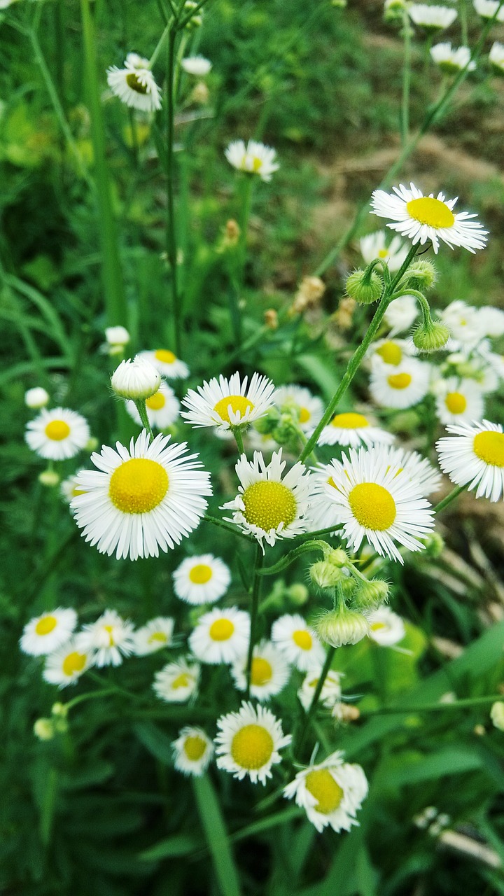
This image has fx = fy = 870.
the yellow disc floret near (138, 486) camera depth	103 millimetres.
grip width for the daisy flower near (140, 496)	16 millimetres.
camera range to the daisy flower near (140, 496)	103 millimetres.
